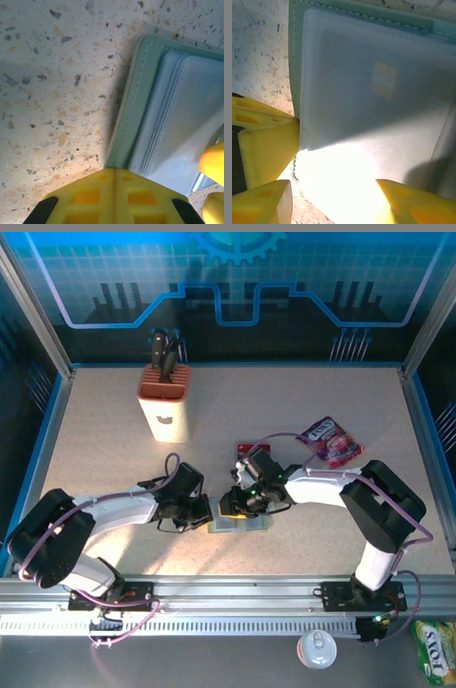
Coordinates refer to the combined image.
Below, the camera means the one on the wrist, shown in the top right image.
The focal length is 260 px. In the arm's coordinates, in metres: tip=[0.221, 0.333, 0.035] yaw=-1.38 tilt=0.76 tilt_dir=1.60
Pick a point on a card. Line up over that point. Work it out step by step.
Card: pixel (413, 93)
Spot straight below the gripper: (359, 172)
Offset right in the image ≈ 0.021 m
Offset up in the image ≈ 0.038 m
Image right, in the arm's axes = (cos(yaw), sin(yaw)) = (cos(-1.38), sin(-1.38)) = (0.190, -0.982)
Image up, in the arm's axes = (-sin(yaw), cos(yaw)) = (0.982, 0.190)
Move = offset right × image right + offset up × image up = 0.021 × (0.190, -0.982) + 0.038 × (0.982, 0.190) = (0.041, -0.013) m
New position = tip + move = (0.221, 0.333) + (0.041, -0.013) = (0.262, 0.320) m
Distance to move = √(0.041² + (-0.013)²) = 0.043 m
Lined up already (within 0.02 m)? 0.043 ≥ 0.02, so no
